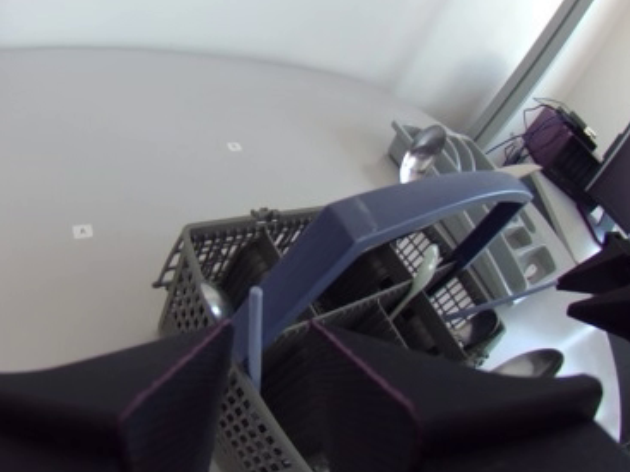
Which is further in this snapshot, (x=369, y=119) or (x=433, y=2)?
(x=433, y=2)

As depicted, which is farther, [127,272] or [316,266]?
[127,272]

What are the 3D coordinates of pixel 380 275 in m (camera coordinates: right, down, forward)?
(0.051, 0.031, 0.300)

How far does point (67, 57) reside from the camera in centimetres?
44.4

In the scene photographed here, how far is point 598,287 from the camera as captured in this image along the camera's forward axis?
11.55 inches

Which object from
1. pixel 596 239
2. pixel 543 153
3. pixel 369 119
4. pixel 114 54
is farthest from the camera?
pixel 543 153

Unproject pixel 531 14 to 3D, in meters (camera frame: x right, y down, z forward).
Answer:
(0.778, -0.750, 1.040)

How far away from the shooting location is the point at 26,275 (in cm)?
24.4

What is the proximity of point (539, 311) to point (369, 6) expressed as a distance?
0.696m

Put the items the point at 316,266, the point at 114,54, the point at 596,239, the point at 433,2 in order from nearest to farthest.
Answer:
the point at 316,266, the point at 114,54, the point at 433,2, the point at 596,239

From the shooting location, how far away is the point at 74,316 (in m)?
0.248

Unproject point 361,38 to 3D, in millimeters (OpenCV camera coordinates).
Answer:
(116, -450, 809)

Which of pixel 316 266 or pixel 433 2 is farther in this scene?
pixel 433 2

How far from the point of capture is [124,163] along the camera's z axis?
1.217 feet

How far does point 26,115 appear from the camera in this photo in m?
0.341

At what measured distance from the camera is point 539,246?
2.200 feet

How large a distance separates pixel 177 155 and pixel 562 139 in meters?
1.320

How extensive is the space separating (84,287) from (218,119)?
0.316 meters

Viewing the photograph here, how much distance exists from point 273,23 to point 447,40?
0.562 meters

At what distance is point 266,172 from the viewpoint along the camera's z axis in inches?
18.57

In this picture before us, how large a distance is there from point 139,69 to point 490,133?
34.62 inches

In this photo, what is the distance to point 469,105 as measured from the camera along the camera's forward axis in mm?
1306

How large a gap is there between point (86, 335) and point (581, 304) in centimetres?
38.6
